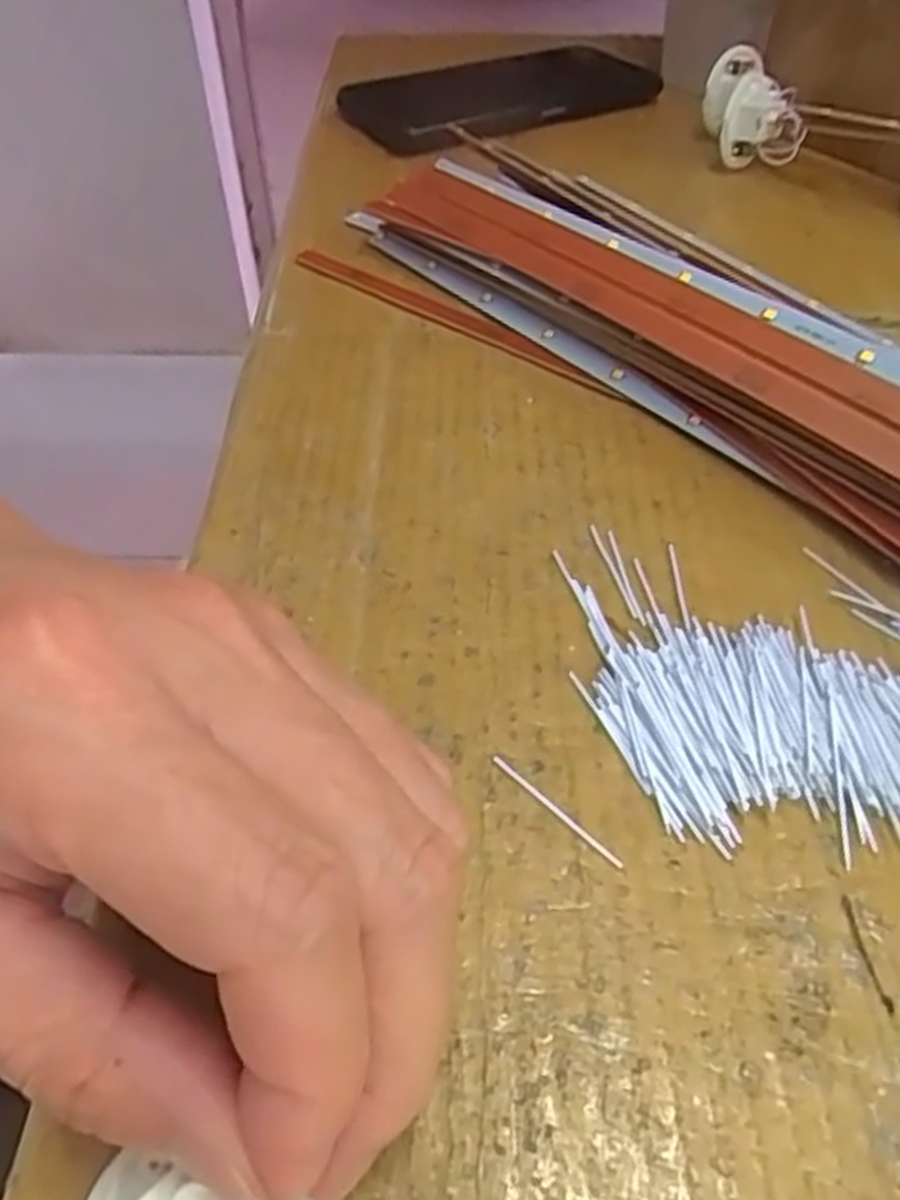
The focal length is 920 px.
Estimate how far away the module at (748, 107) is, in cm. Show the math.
Endpoints: (739, 43), (739, 171)
Real size ≈ 5.9 cm
Size in pixels = 171 − 43 = 128 px
Distance from the camera = focal length × real size ÷ size in pixels = 920 × 5.9 ÷ 128 = 42.4 cm
